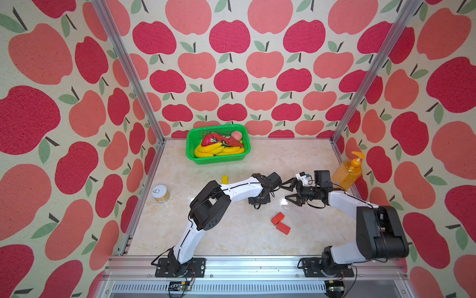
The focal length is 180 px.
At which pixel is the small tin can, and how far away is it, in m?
(160, 192), 0.918 m
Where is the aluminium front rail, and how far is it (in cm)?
(378, 280), 77.7 cm
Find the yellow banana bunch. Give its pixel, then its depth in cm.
(212, 150), 106.4 cm
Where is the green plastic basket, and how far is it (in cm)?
(195, 134), 115.3 cm
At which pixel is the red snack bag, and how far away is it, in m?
(213, 138), 1.099 m
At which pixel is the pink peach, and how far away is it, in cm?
(237, 134), 115.6 cm
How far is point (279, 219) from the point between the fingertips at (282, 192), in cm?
13.1
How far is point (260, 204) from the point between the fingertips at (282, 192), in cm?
14.1
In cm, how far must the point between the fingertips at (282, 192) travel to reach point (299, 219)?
16.2
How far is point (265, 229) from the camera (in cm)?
85.8
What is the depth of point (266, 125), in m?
1.200
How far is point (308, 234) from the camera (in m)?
0.845
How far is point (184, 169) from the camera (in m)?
1.078
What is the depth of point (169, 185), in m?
1.019
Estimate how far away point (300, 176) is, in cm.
88.2
